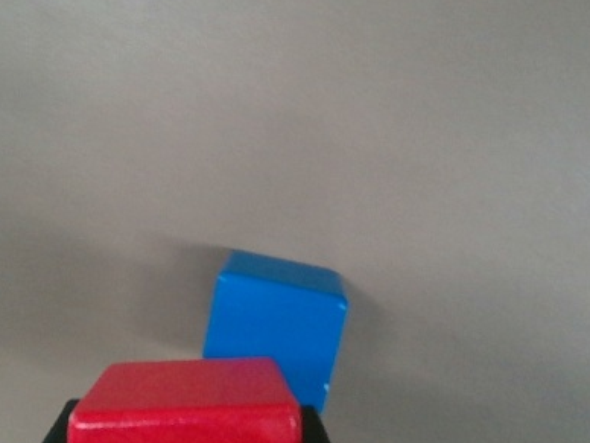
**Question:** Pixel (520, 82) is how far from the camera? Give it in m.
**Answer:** 0.252 meters

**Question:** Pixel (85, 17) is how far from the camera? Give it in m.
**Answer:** 0.245 meters

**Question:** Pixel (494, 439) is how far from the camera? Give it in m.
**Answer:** 0.274 meters

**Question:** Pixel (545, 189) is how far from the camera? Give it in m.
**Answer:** 0.259 meters

